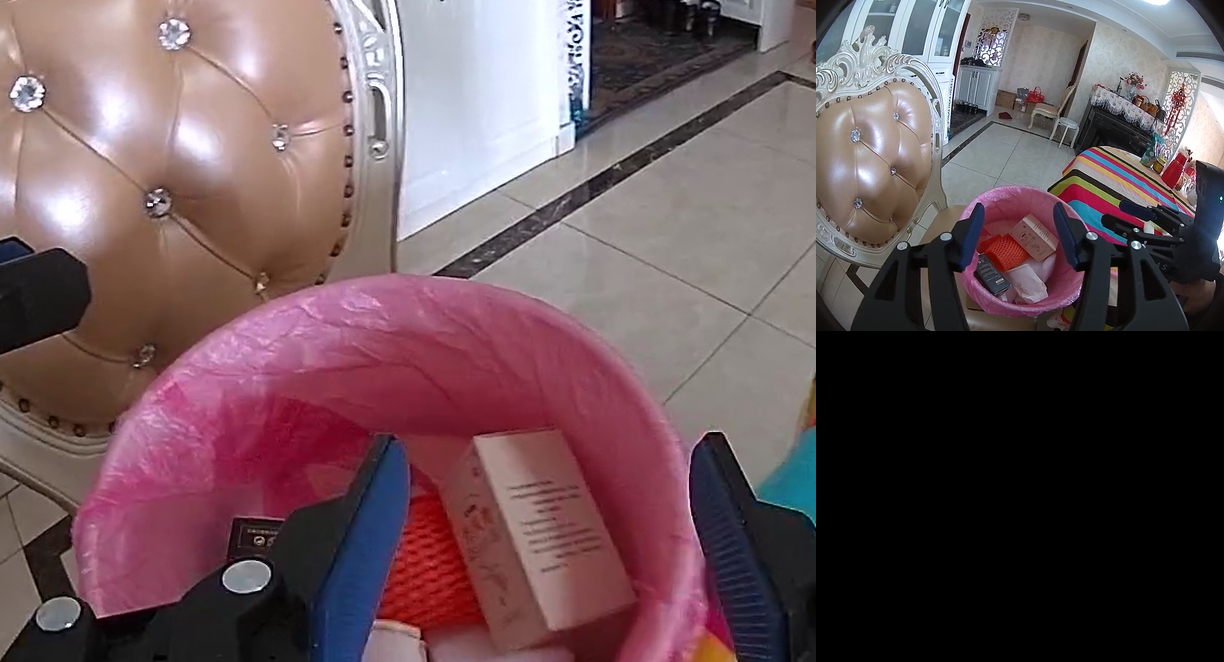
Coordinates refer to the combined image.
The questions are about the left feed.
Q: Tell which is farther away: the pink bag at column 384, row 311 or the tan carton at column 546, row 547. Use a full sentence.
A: Out of the pink bag at column 384, row 311 and the tan carton at column 546, row 547, the one further from the camera is the pink bag.
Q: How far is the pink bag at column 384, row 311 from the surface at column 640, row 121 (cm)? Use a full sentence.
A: distance from the pink bag at column 384, row 311 to the surface at column 640, row 121 is roughly 208.4 centimetres
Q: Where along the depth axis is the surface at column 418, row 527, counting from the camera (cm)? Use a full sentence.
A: Relative to the camera, the surface at column 418, row 527 sits at a depth of 32.9 centimetres.
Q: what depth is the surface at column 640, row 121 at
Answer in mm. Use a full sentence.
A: The z-distance from the camera to the surface at column 640, row 121 is 2105 millimetres.
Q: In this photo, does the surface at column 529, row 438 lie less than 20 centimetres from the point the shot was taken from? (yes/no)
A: no
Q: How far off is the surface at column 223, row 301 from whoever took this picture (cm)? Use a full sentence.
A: The surface at column 223, row 301 is at a depth of 54.5 centimetres.
